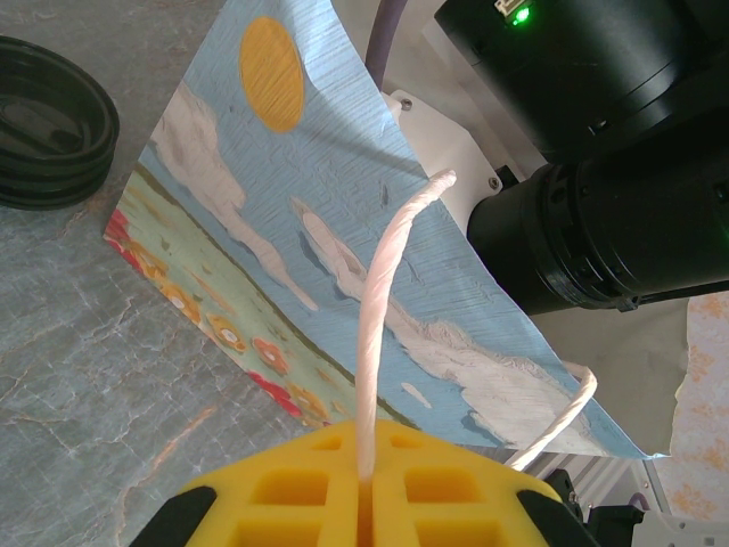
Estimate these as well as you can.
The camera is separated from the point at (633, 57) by eleven centimetres.
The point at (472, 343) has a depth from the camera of sixteen centimetres.
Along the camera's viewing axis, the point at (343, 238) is fifteen centimetres out.
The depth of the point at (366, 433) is seven centimetres.
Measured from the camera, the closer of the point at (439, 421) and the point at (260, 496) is the point at (260, 496).
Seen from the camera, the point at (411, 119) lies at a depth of twenty-one centimetres.
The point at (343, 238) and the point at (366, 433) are nine centimetres apart.
